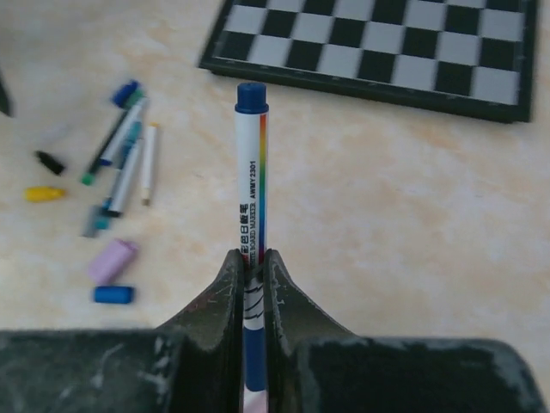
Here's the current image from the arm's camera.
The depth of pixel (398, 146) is 0.35 m.
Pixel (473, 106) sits 0.34 m from the camera.
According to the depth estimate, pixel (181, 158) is 0.37 m from the camera.
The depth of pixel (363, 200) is 0.34 m.
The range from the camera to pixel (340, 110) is 0.37 m.
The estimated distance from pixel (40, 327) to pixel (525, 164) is 0.45 m.
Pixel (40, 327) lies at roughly 0.32 m from the camera.
